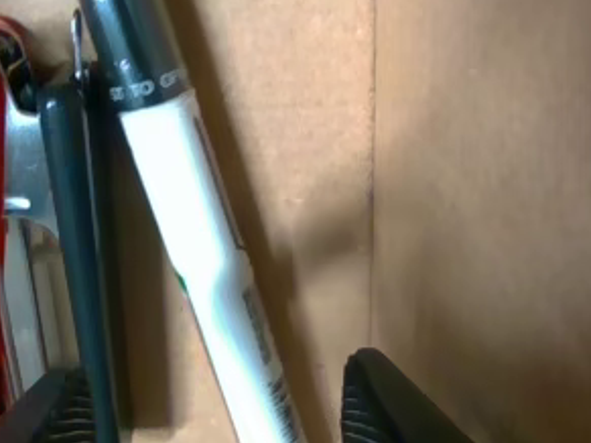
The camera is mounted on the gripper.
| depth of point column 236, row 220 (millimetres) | 144 |
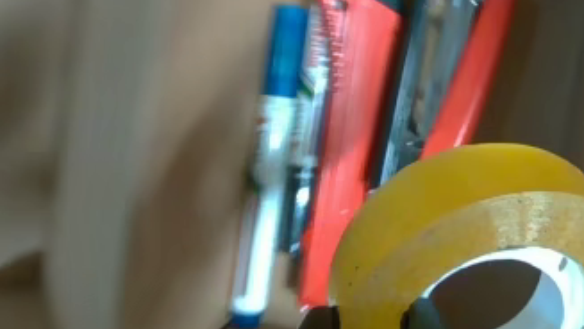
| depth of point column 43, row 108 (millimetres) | 292 |
